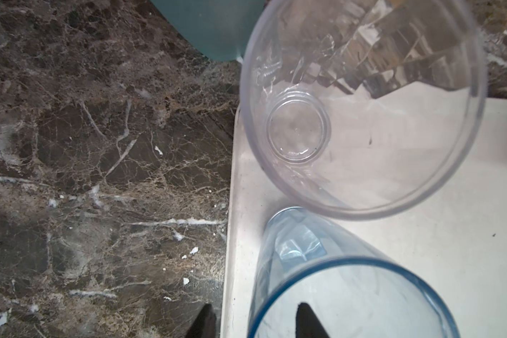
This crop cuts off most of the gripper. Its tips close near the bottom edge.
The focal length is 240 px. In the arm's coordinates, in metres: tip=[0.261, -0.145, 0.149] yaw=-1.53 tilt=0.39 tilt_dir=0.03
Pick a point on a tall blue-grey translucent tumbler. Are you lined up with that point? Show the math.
Tall blue-grey translucent tumbler: at (211, 5)
Going straight down, the gripper lands at: (250, 318)
Offset right in the image ≈ -0.018 m
Offset up in the image ≈ 0.127 m
Image right, in the arm's axes = (cos(yaw), sin(yaw)) = (cos(-1.53), sin(-1.53)) = (0.041, -0.999)
Image up, in the arm's axes = (-sin(yaw), cos(yaw)) = (0.999, 0.041)
Move = offset right × image right + offset up × image up = -0.018 × (0.041, -0.999) + 0.127 × (0.999, 0.041) = (0.126, 0.023) m
Goal = tip + move = (0.261, -0.145) + (0.126, 0.023) = (0.387, -0.122) m
Distance to move = √(0.126² + 0.023²) = 0.128 m
Lined up (within 0.02 m)? 0.128 ≥ 0.02, so no
